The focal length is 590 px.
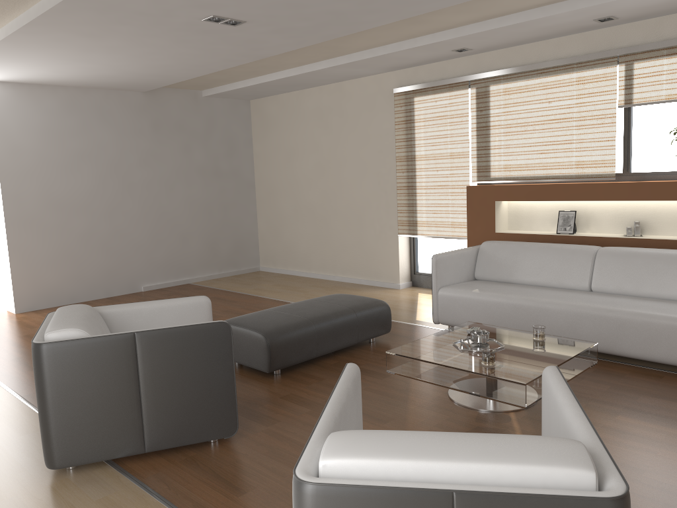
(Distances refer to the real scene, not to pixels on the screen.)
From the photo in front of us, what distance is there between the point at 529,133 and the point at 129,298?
4.90 m

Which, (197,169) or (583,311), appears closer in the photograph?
(583,311)

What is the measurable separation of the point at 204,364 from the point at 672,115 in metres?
4.38

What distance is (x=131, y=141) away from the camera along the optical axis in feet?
24.0

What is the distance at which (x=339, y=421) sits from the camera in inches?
68.6

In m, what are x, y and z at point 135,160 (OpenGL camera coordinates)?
(-2.55, 1.18, -7.37)

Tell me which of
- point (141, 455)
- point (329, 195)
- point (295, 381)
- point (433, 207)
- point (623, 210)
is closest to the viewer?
point (141, 455)

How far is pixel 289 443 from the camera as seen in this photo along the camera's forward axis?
302 cm

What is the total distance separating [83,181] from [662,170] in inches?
240

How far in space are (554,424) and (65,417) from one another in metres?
2.14

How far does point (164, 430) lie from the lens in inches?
114

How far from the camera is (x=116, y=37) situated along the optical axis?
4.61 m

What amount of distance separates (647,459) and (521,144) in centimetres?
357

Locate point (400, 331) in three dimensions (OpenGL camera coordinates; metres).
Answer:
(0.54, -0.67, -5.10)

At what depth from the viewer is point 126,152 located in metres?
7.28

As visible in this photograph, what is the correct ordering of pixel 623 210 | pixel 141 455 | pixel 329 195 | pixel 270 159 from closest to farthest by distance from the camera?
1. pixel 141 455
2. pixel 623 210
3. pixel 329 195
4. pixel 270 159

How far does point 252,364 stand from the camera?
4074 mm

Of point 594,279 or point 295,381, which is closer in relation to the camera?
point 295,381

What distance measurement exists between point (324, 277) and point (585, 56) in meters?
4.13

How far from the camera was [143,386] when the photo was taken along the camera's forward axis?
2828mm

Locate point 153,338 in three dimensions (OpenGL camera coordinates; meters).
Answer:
(-0.89, -0.41, -2.82)

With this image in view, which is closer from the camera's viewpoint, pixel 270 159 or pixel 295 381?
pixel 295 381

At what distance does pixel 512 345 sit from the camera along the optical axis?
3525 millimetres
